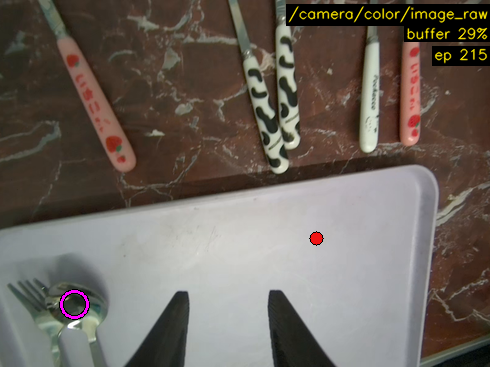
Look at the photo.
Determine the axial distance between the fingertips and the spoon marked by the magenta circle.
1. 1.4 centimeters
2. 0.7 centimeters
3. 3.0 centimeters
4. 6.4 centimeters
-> 3
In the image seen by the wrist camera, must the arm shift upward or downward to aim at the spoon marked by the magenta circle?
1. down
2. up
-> 1
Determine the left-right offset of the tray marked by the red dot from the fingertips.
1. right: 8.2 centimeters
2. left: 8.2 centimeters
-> 1
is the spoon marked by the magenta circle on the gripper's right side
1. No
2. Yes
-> 1
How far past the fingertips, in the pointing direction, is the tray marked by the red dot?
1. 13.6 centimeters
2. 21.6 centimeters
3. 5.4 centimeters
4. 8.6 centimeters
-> 4
